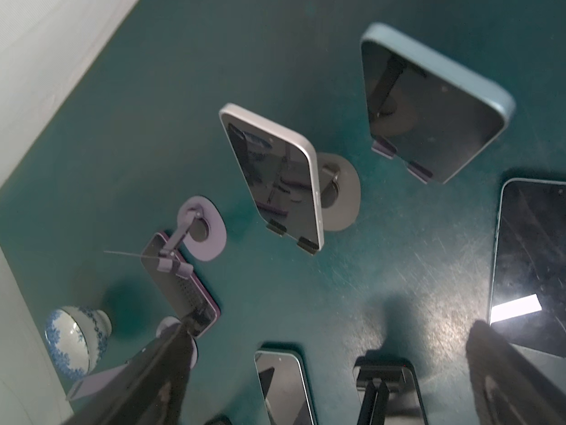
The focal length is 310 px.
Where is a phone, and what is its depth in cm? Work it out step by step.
Location: (548, 213)
Edge pixels: (533, 349), (553, 181)
Size in pixels = sqrt((553 - 533)**2 + (349 - 181)**2) = 169 px
Real size ~ 14.7 cm
Depth = focal length * real size / size in pixels = 310 * 14.7 / 169 = 27.0 cm
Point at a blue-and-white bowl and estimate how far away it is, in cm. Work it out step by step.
Location: (76, 327)
Edge pixels: (65, 375), (84, 307)
Size in pixels = sqrt((84 - 65)**2 + (375 - 307)**2) = 71 px
Real size ~ 12.6 cm
Depth = focal length * real size / size in pixels = 310 * 12.6 / 71 = 55.0 cm
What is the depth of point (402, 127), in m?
0.198
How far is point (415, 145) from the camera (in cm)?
21.0
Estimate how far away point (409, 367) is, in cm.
33.0
